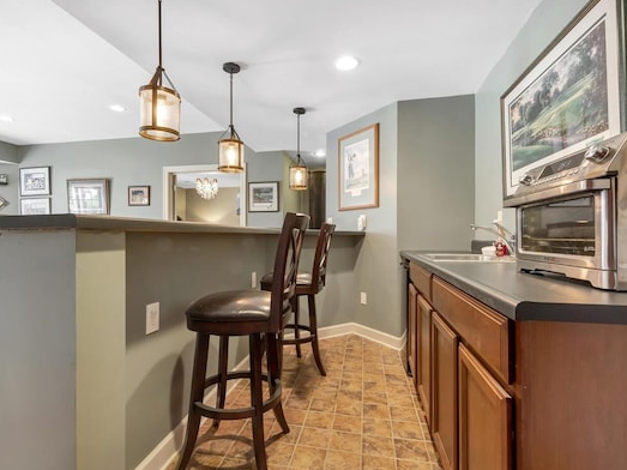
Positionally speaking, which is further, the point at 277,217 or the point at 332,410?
the point at 277,217

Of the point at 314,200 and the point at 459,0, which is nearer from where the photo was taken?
the point at 459,0

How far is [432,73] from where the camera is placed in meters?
2.35

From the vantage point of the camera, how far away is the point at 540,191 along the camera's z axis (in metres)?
0.99

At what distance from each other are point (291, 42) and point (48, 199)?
5.01 m

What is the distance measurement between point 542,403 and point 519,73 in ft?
6.59

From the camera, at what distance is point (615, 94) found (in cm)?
114

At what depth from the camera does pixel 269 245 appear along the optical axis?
8.55ft

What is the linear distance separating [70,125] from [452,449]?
517cm

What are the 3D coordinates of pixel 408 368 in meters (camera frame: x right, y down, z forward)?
(0.68, 0.96, 2.24)

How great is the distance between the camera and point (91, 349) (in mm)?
828

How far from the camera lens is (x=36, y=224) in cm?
77

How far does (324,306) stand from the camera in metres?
3.10

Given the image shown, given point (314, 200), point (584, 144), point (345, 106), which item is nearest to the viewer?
point (584, 144)

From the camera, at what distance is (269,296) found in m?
1.36

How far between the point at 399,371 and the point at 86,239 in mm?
2218

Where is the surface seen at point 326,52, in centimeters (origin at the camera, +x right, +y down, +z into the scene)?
(9, -125, 209)

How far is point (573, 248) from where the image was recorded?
2.83 feet

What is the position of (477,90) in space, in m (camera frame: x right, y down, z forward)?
(1.37, -1.21, 2.59)

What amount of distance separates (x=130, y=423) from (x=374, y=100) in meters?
2.83

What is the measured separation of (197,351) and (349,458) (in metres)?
0.85

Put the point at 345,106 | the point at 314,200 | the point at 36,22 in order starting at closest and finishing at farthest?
the point at 36,22
the point at 345,106
the point at 314,200

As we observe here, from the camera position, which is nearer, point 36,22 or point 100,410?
point 100,410
